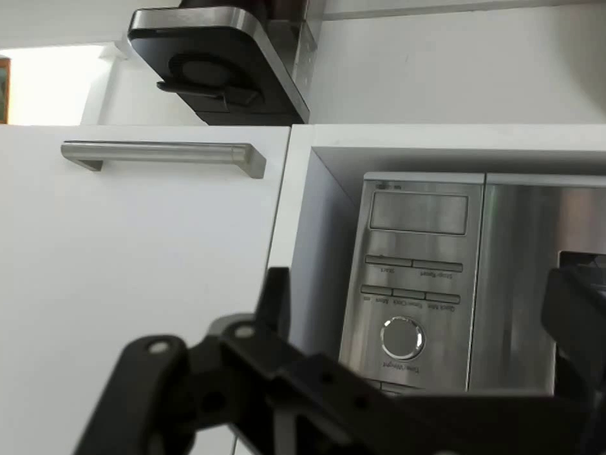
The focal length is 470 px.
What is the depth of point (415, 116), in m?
0.693
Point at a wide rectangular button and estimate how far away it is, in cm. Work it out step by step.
Pixel: (438, 297)
Endpoints: (425, 296), (460, 299)
Size in the image = √((460 − 425)² + (299 − 296)²) = 35 px
Real size ≈ 2.3 cm
Distance = focal length × real size ÷ size in the image = 470 × 2.3 ÷ 35 = 30.9 cm
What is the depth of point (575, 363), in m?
0.141
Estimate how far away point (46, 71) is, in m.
0.936
